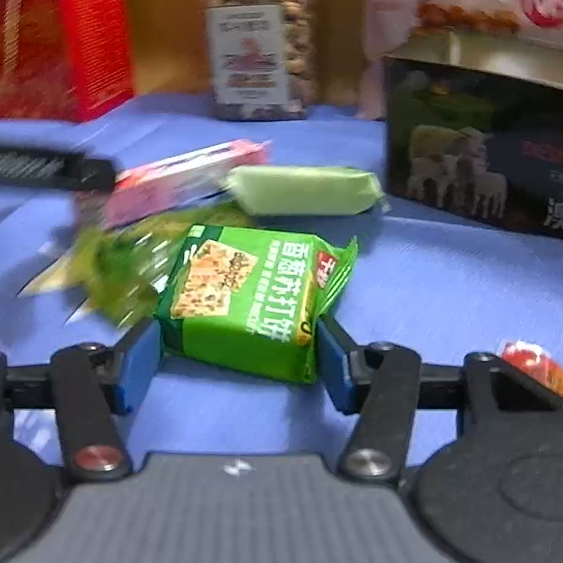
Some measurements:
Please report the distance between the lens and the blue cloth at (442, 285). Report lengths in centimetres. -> 17.9
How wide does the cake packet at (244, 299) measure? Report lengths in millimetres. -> 50
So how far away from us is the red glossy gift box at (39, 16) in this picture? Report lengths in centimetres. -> 38.5
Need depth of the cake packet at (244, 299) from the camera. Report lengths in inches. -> 5.4
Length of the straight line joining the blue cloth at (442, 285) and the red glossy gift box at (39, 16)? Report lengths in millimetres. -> 411
